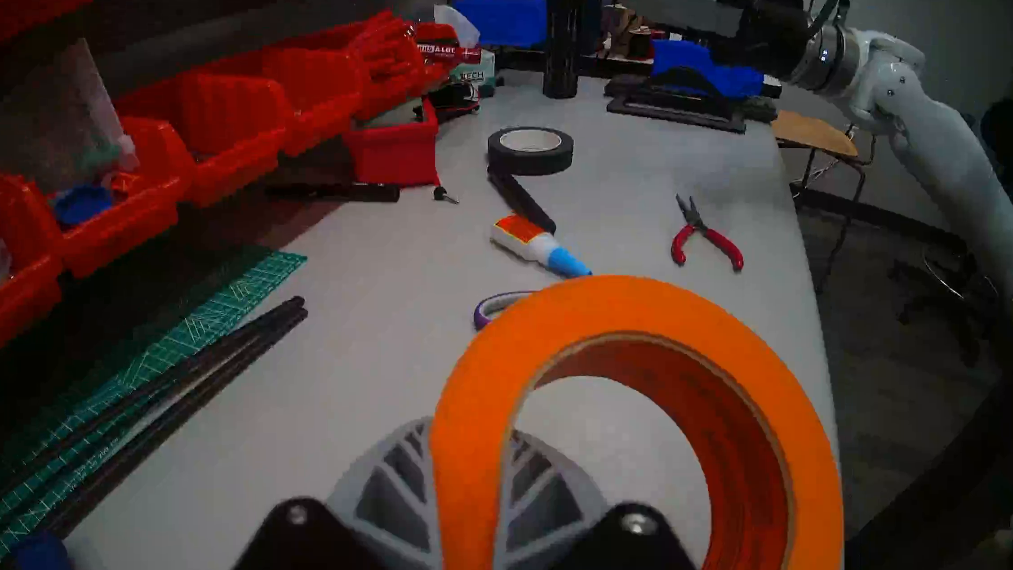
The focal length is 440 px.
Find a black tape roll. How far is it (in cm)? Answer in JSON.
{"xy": [528, 148], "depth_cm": 57.4}
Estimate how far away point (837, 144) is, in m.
1.418
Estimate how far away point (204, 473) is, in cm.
24.3
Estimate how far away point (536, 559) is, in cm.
7.2
